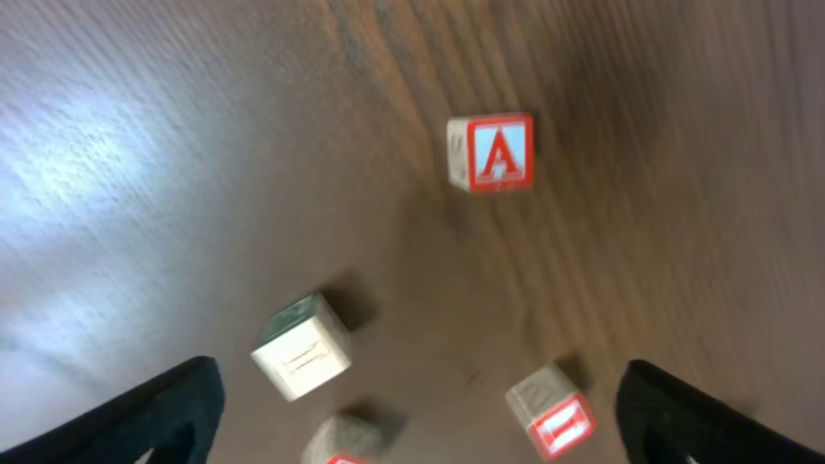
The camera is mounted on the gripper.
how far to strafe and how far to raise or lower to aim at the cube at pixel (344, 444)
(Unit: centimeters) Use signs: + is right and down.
(-3.5, 11.7)
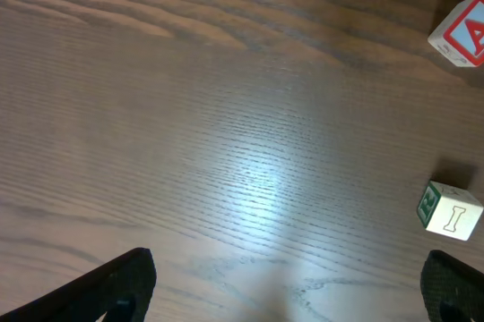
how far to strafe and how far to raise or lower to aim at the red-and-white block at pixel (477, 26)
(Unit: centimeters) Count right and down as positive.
(11.2, -6.9)
